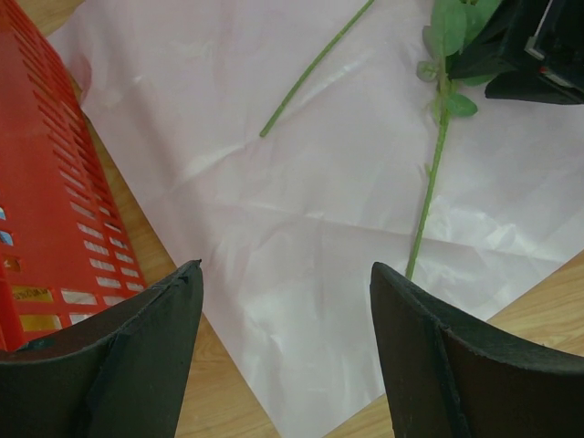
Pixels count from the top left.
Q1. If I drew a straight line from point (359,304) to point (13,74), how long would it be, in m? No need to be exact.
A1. 0.33 m

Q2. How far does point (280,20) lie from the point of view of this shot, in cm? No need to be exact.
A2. 43 cm

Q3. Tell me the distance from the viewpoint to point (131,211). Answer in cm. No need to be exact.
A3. 40 cm

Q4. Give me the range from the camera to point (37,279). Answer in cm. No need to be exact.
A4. 20 cm

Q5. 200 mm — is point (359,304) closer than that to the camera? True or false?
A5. false

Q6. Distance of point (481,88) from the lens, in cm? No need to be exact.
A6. 39 cm

